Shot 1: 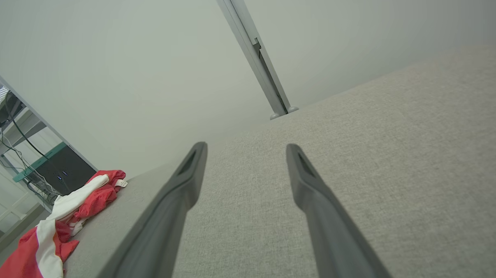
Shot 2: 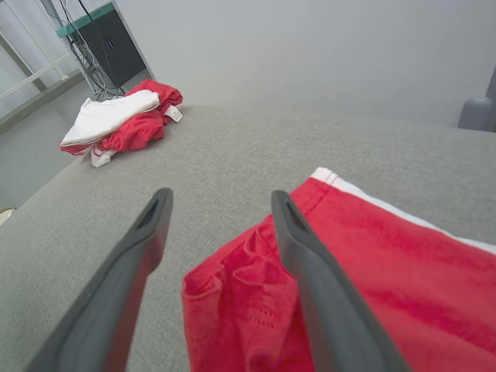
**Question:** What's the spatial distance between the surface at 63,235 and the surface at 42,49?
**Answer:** About 3050 millimetres.

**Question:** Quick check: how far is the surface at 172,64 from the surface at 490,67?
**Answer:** 826 millimetres or so.

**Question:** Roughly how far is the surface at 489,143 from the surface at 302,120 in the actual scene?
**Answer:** My estimate is 192 millimetres.

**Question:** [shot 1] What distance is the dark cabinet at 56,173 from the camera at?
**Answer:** The camera is 1741 millimetres from the dark cabinet at 56,173.

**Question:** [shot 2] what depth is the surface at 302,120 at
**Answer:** Estimated at 354 millimetres.

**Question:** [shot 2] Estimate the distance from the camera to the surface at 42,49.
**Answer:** Somewhere near 2268 millimetres.

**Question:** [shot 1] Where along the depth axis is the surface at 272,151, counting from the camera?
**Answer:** Somewhere near 326 millimetres.

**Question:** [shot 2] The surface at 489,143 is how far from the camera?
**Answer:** Roughly 241 millimetres from the viewpoint.

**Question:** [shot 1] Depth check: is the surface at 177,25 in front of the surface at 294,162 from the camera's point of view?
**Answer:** no

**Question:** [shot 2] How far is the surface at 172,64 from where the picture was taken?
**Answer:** About 856 millimetres.

